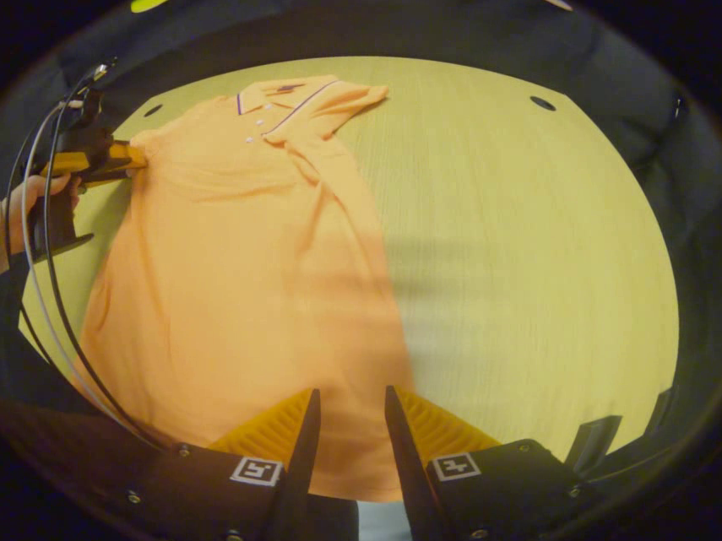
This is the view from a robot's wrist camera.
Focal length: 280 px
From the lens, the spot at pixel [380, 419] is about 15.4 cm away.
Of the spot at pixel [327, 181] and the spot at pixel [189, 167], the shallower in depth is the spot at pixel [327, 181].
The spot at pixel [231, 451] is at a depth of 7.1 cm.
As the crow flies, the spot at pixel [231, 451] to the spot at pixel [174, 278] is 18.3 cm.
